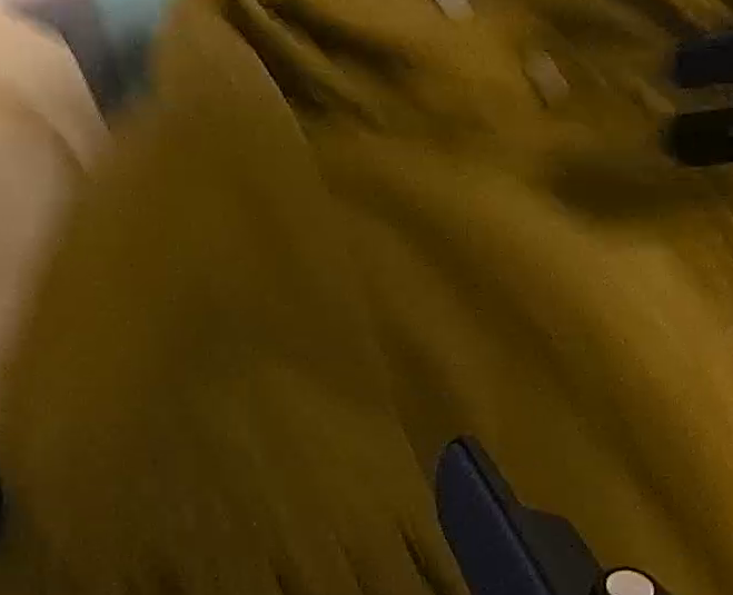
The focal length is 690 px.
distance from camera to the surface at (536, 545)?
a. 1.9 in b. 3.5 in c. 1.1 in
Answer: b
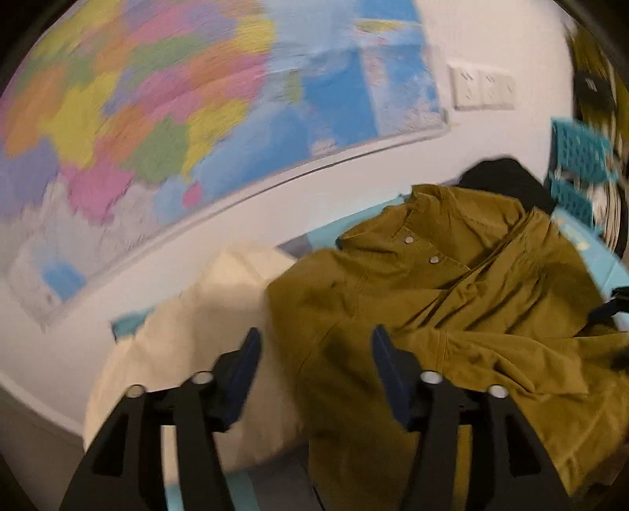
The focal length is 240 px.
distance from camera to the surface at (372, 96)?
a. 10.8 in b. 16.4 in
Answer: a
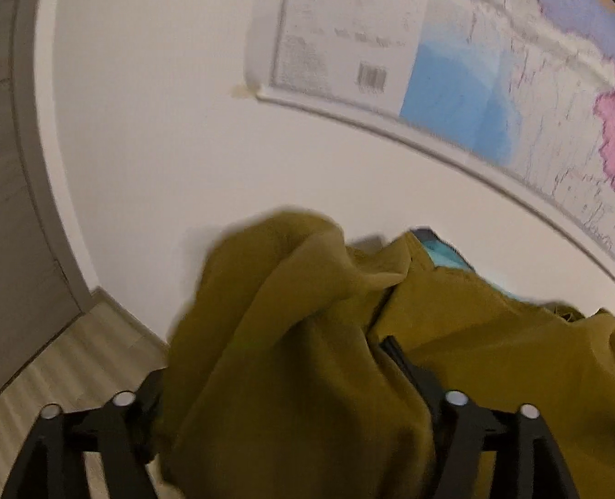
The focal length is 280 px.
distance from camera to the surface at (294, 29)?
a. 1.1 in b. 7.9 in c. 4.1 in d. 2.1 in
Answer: b
